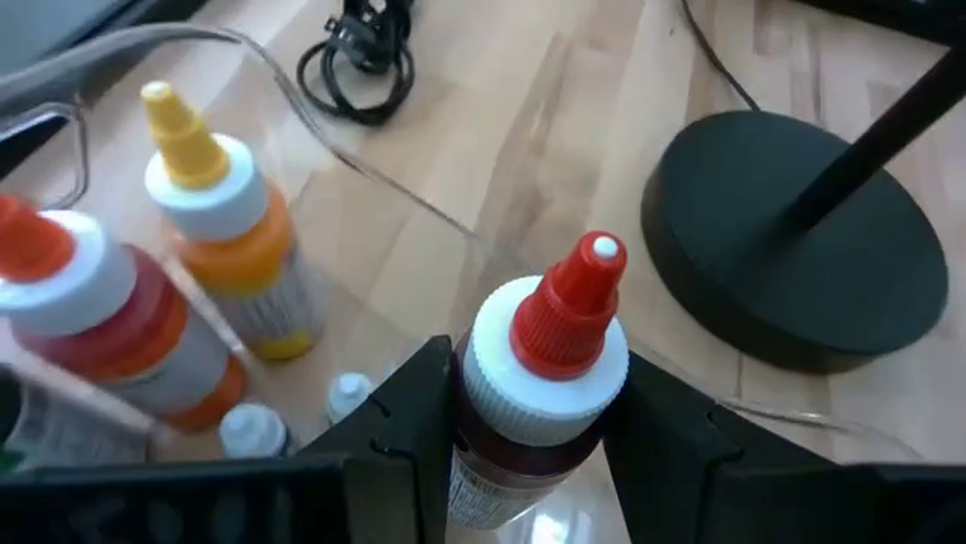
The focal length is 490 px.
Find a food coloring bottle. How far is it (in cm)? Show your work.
Pixel: (547, 355)
Edges: (454, 376), (622, 384)
Span in the image = sqrt((622 - 454)^2 + (384 - 376)^2) = 168 px
True span ≈ 2.9 cm
Depth = focal length * true span / span in the image = 490 * 2.9 / 168 = 8.5 cm
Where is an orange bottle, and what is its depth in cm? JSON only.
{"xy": [228, 227], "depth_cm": 12.8}
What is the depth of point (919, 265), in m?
0.241
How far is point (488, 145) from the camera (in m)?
0.280
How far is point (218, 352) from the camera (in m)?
0.166
